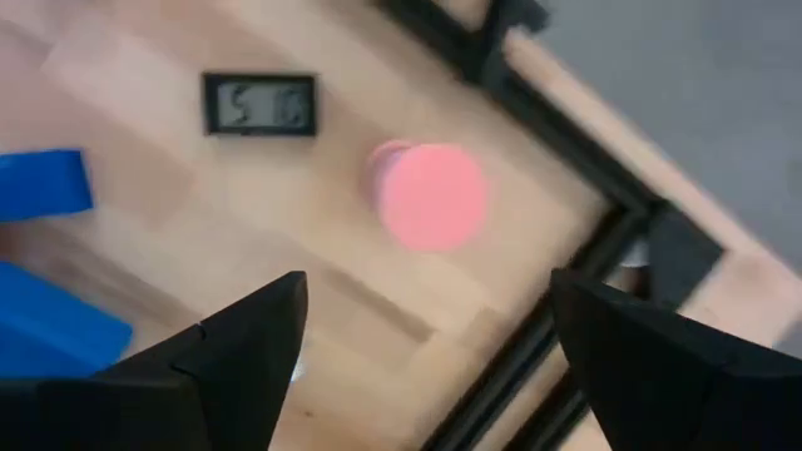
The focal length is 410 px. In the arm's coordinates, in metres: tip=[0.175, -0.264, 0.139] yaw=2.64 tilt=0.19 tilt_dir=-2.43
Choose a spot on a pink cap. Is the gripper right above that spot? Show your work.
Pink cap: pixel (429, 193)
Where the gripper would land: (415, 243)
Gap right in the picture ≈ 0.005 m
Gap up in the picture ≈ 0.020 m
Picture right, in the arm's axes = (cos(yaw), sin(yaw)) = (cos(2.64), sin(2.64)) = (-0.877, 0.481)
Picture up, in the arm's axes = (-sin(yaw), cos(yaw)) = (-0.481, -0.877)
Move = gap right × picture right + gap up × picture up = 0.005 × (-0.877, 0.481) + 0.020 × (-0.481, -0.877) = (-0.014, -0.015) m
New position = tip + move = (0.175, -0.264) + (-0.014, -0.015) = (0.161, -0.279) m
Length of the move = √((-0.014)² + (-0.015)²) = 0.021 m
Lined up (within 0.02 m)? 0.021 ≥ 0.02, so no
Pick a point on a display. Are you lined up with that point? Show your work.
Display: pixel (261, 103)
Where the gripper would land: (415, 243)
Gap right in the picture ≈ -0.078 m
Gap up in the picture ≈ 0.062 m
Picture right, in the arm's axes = (cos(yaw), sin(yaw)) = (cos(2.64), sin(2.64)) = (-0.877, 0.481)
Picture up, in the arm's axes = (-sin(yaw), cos(yaw)) = (-0.481, -0.877)
Move = gap right × picture right + gap up × picture up = -0.078 × (-0.877, 0.481) + 0.062 × (-0.481, -0.877) = (0.039, -0.092) m
New position = tip + move = (0.175, -0.264) + (0.039, -0.092) = (0.214, -0.356) m
Length of the move = √(0.039² + (-0.092)²) = 0.100 m
Lined up (within 0.02 m)? 0.100 ≥ 0.02, so no
